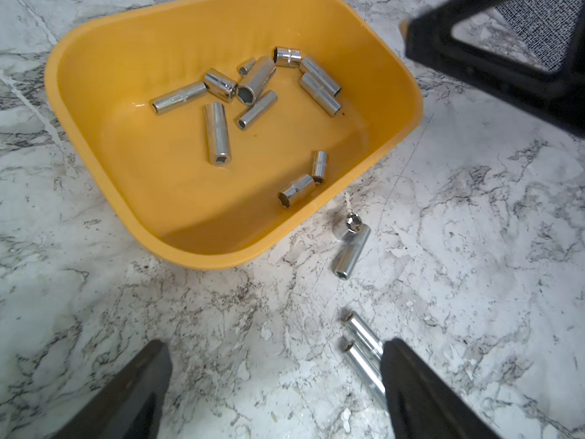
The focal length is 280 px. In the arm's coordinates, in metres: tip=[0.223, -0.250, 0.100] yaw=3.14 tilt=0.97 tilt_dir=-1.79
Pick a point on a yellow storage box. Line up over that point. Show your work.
Yellow storage box: at (166, 189)
Going straight down, the gripper lands at: (228, 347)
Offset right in the image ≈ -0.049 m
Offset up in the image ≈ 0.092 m
Image right, in the arm's axes = (cos(yaw), sin(yaw)) = (cos(3.14), sin(3.14)) = (-1.000, 0.002)
Image up, in the arm's axes = (-sin(yaw), cos(yaw)) = (-0.002, -1.000)
Move = offset right × image right + offset up × image up = -0.049 × (-1.000, 0.002) + 0.092 × (-0.002, -1.000) = (0.049, -0.092) m
New position = tip + move = (0.223, -0.250) + (0.049, -0.092) = (0.272, -0.342) m
Distance to move = √(0.049² + (-0.092)²) = 0.104 m
Lined up before moving (within 0.02 m)? 0.104 ≥ 0.02, so no
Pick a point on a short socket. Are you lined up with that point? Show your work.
Short socket: at (353, 221)
Going straight down, the gripper lands at: (228, 347)
Offset right in the image ≈ 0.088 m
Offset up in the image ≈ 0.079 m
Image right, in the arm's axes = (cos(yaw), sin(yaw)) = (cos(3.14), sin(3.14)) = (-1.000, 0.002)
Image up, in the arm's axes = (-sin(yaw), cos(yaw)) = (-0.002, -1.000)
Move = offset right × image right + offset up × image up = 0.088 × (-1.000, 0.002) + 0.079 × (-0.002, -1.000) = (-0.088, -0.079) m
New position = tip + move = (0.223, -0.250) + (-0.088, -0.079) = (0.135, -0.329) m
Distance to move = √((-0.088)² + (-0.079)²) = 0.118 m
Lined up (within 0.02 m)? 0.118 ≥ 0.02, so no
